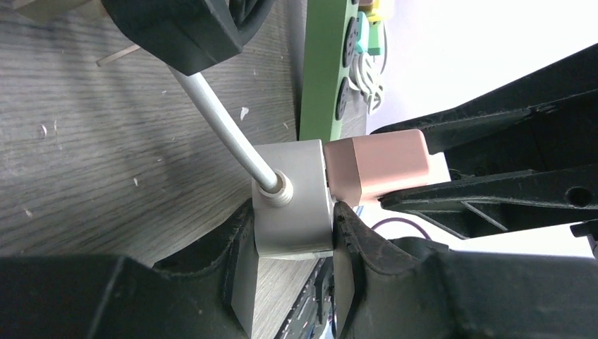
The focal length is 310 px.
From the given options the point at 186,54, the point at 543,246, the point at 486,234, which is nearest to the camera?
the point at 186,54

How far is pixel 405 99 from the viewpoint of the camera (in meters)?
0.651

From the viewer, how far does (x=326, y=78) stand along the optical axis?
0.749ft

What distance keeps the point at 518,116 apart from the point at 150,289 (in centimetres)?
17.1

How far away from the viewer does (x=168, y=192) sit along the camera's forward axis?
0.127 metres

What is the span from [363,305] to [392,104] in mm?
650

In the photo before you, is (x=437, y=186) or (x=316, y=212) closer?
(x=316, y=212)

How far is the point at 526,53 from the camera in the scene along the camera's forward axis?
21.90 inches

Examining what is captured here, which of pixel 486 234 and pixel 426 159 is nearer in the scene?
pixel 426 159

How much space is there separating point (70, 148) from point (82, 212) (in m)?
0.020

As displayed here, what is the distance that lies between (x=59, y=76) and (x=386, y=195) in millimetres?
128

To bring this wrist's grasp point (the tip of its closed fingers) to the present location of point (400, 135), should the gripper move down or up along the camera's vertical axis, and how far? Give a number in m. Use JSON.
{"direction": "up", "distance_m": 0.034}

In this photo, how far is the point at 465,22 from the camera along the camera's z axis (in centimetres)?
57.5

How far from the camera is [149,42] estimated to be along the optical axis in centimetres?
6.2

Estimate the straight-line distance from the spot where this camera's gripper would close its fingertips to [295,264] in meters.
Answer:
0.163

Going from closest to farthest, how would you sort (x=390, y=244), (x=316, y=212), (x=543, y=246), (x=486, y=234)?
(x=390, y=244)
(x=316, y=212)
(x=486, y=234)
(x=543, y=246)

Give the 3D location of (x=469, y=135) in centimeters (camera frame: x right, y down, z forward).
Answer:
(9.4, -2.0, 16.6)

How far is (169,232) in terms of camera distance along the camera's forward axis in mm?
130

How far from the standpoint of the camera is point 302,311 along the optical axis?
329 millimetres

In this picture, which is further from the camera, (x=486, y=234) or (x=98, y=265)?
(x=486, y=234)

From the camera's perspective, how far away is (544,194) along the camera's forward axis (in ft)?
0.431

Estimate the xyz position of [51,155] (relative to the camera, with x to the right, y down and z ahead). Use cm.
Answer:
(-6.9, -0.4, 8.4)

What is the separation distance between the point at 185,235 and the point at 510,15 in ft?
2.217

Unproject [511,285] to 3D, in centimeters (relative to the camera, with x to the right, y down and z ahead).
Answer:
(2.3, 1.2, 3.2)

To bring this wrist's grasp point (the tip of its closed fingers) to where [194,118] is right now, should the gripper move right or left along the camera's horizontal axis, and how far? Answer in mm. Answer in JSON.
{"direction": "left", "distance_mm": 45}

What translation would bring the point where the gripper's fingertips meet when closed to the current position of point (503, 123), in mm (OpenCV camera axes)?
(106, -42, 4)

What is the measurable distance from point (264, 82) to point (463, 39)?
1.808ft
